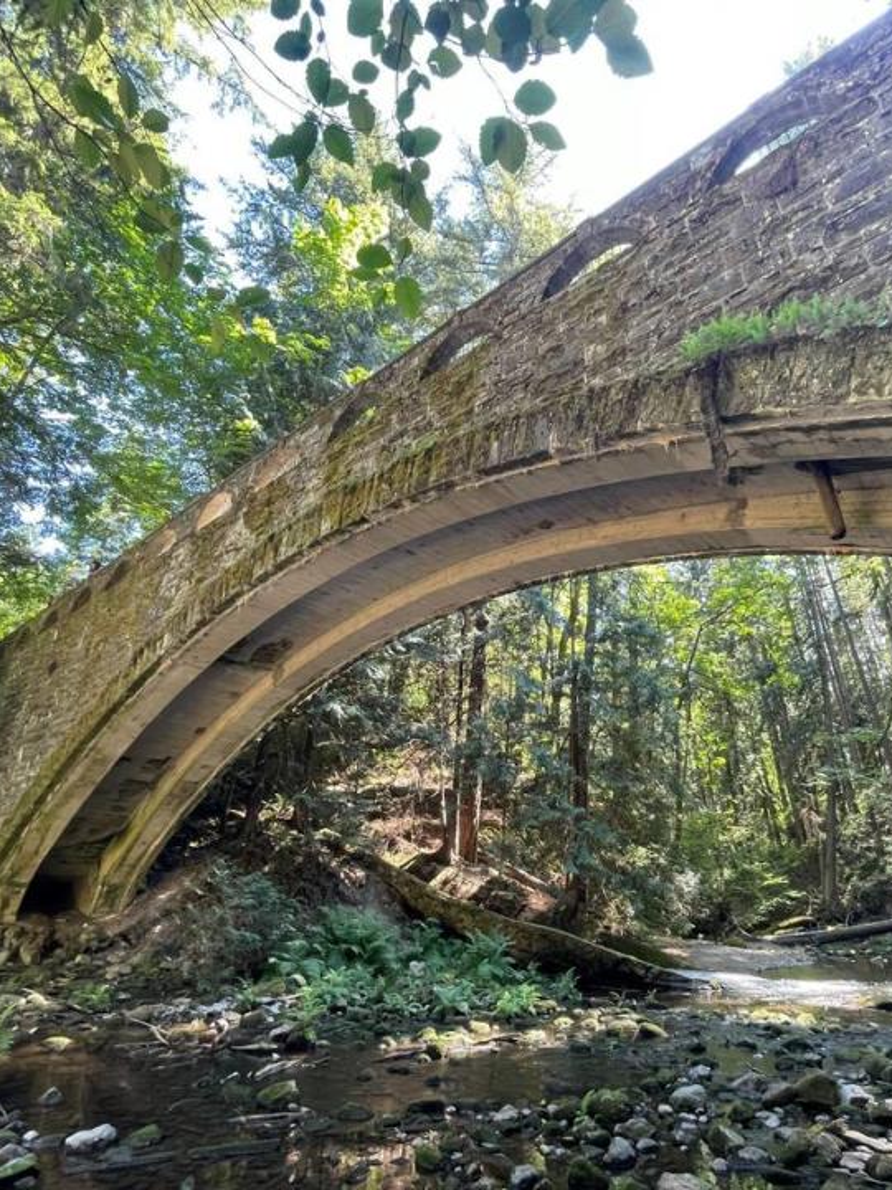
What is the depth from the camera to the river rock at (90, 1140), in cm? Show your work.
Edge pixels: (64, 1147), (117, 1133)
Real span across the line of sight ≈ 23.2 cm
Span in pixels = sqrt((117 - 64)^2 + (1147 - 1133)^2) = 55 px
Focal length ≈ 750 px
Depth = focal length * real span / span in pixels = 750 * 23.2 / 55 = 316.4 cm
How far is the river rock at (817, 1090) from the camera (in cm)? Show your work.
Edge pixels: (793, 1093), (841, 1093)
Real span across the line of sight ≈ 23.2 cm
Span in pixels = 841 - 793 = 48 px
Depth = focal length * real span / span in pixels = 750 * 23.2 / 48 = 362.5 cm
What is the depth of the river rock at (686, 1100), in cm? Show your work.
Edge pixels: (667, 1098), (709, 1099)
Real span across the line of sight ≈ 20.5 cm
Span in pixels = sqrt((709 - 667)^2 + (1099 - 1098)^2) = 42 px
Depth = focal length * real span / span in pixels = 750 * 20.5 / 42 = 366.1 cm
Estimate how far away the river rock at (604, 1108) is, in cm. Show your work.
Edge pixels: (581, 1107), (633, 1107)
Real span across the line of sight ≈ 24.3 cm
Span in pixels = 633 - 581 = 52 px
Depth = focal length * real span / span in pixels = 750 * 24.3 / 52 = 350.5 cm
